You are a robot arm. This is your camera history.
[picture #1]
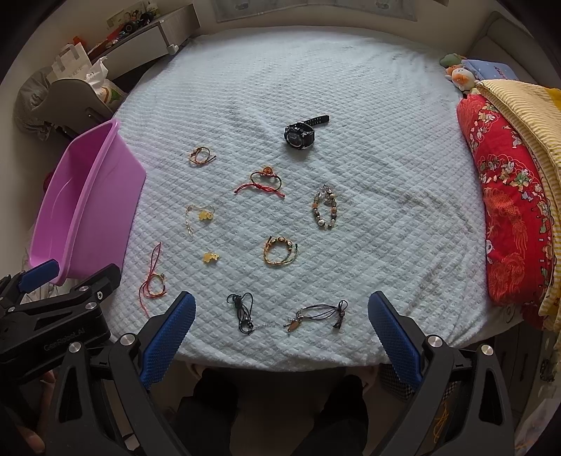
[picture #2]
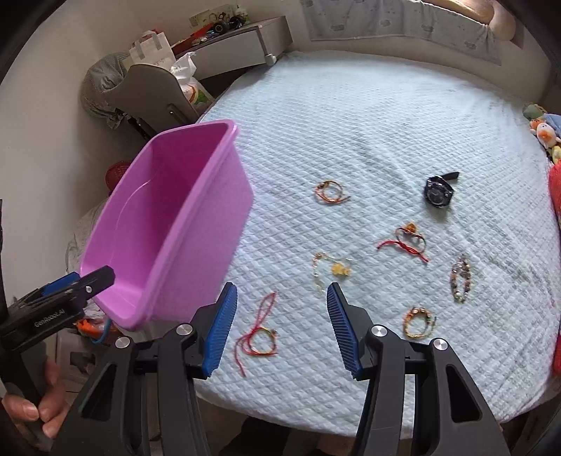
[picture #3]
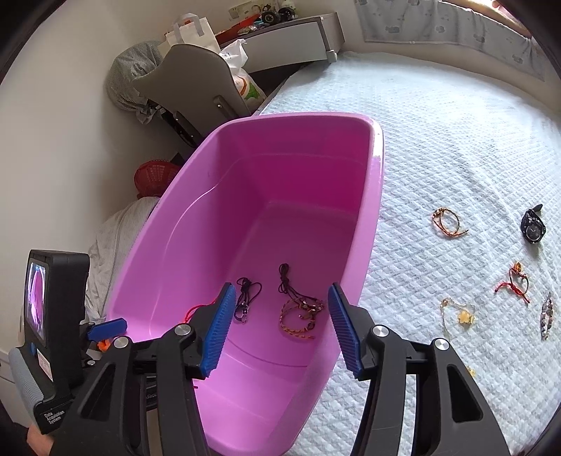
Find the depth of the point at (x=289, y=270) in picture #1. About 37.8 centimetres.
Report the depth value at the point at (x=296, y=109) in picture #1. About 49.7 centimetres.
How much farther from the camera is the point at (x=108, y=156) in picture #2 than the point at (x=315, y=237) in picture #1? 57.0 centimetres.
